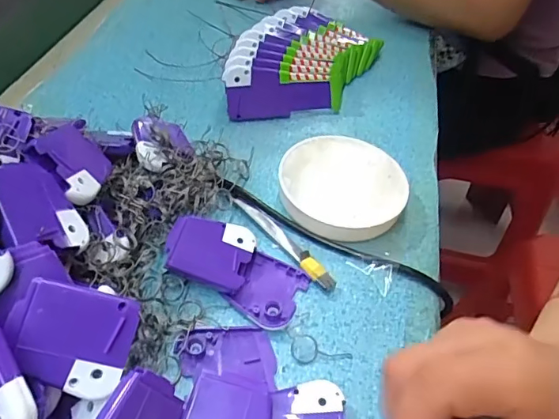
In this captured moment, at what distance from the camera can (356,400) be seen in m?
0.317

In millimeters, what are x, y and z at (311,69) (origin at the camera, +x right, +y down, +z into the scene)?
(33, -146, 497)

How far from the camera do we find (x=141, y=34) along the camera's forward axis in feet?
1.911

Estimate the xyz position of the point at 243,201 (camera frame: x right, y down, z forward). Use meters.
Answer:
(-0.031, -0.007, 0.407)

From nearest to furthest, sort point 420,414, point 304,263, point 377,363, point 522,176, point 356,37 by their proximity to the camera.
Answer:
1. point 420,414
2. point 377,363
3. point 304,263
4. point 356,37
5. point 522,176

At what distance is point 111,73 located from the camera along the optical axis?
520 mm

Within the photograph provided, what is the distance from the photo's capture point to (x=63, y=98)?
0.482 m

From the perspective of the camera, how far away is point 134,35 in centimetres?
58.0

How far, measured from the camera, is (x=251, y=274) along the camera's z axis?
1.203 ft

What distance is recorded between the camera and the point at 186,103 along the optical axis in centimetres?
49.1

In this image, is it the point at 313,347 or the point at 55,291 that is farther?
the point at 313,347

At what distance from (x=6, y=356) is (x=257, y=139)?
11.71 inches

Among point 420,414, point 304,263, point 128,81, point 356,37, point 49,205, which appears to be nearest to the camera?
point 420,414

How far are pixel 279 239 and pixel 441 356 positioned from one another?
0.198m

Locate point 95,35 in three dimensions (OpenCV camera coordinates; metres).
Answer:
(-0.221, -0.208, 0.569)

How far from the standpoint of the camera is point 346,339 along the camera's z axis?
1.125ft

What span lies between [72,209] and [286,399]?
0.580 ft

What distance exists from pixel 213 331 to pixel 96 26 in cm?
43.6

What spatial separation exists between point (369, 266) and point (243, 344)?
113 millimetres

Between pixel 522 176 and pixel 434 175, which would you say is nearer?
pixel 434 175

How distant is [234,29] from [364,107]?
0.205 meters

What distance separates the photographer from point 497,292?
1091 mm

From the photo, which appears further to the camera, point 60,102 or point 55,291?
point 60,102
